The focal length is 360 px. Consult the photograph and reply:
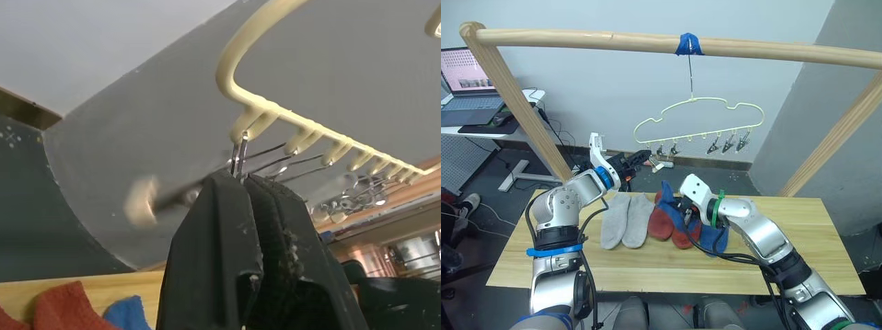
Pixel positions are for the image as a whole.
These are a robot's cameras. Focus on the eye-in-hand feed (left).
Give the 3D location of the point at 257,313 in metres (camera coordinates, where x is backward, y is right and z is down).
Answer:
(-0.067, 0.007, 0.027)

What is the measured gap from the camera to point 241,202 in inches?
2.99

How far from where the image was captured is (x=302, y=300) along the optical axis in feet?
0.21

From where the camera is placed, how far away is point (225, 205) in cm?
7.4

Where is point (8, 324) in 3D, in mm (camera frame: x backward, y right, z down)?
(-264, -159, 120)

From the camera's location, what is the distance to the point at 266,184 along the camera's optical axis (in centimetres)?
8.8

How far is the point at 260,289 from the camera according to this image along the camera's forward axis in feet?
0.22

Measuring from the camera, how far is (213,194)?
3.02 inches

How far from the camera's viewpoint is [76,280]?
1.111 feet

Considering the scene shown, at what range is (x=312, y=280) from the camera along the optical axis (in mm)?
63

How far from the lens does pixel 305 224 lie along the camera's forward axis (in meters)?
0.07

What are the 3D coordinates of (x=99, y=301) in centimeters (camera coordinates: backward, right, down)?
(-34.5, -11.8, 13.3)
